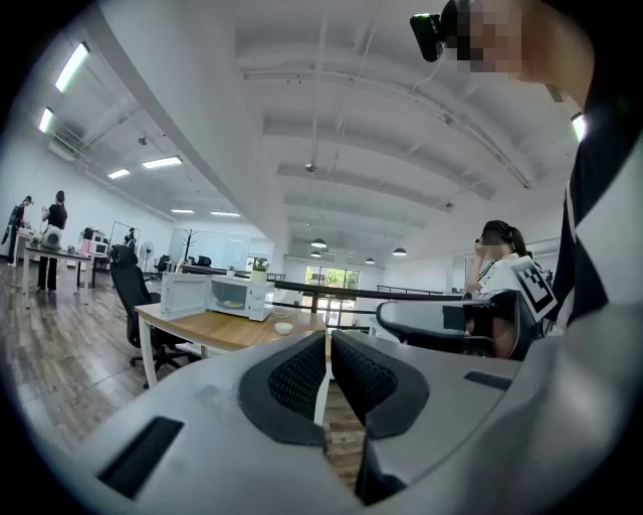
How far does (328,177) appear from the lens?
3.677 meters

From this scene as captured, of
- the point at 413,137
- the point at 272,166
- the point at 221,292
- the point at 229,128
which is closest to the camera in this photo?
the point at 221,292

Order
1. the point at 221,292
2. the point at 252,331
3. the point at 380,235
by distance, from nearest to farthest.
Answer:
the point at 252,331
the point at 221,292
the point at 380,235

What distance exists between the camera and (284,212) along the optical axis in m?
5.546

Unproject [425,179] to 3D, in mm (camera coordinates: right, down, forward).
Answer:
(2547, -1956, 3131)

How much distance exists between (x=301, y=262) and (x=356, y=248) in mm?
2266

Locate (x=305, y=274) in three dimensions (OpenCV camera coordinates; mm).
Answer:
(-670, 627, 5755)

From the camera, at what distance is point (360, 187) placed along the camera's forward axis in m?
3.764

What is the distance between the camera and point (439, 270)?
15.167 ft

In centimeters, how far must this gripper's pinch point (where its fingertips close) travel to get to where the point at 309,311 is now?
145.1

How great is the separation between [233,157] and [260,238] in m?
3.670

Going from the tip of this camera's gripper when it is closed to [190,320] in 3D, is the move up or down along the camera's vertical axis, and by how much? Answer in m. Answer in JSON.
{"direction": "down", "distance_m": 0.297}

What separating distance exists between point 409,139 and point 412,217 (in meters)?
3.387

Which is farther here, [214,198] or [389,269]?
[389,269]

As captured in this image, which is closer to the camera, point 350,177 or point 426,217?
point 350,177

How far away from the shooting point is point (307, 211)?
524.4 centimetres

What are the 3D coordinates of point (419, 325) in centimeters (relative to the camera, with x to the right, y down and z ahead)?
(7.8, 5.5, 10.6)

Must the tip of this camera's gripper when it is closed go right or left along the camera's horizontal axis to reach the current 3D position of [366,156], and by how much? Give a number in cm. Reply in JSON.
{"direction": "right", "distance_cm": 91.0}

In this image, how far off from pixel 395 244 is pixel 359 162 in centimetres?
420.0

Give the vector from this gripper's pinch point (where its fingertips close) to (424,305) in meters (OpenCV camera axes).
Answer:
(0.080, -0.012, 0.005)

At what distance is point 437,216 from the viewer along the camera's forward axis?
14.850 feet

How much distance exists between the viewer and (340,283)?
5859 millimetres

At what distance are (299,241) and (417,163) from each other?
15.523 feet

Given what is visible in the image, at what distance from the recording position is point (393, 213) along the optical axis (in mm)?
4993

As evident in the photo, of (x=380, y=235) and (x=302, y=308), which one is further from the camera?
(x=380, y=235)

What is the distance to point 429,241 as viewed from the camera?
5046mm

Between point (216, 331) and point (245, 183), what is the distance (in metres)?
2.482
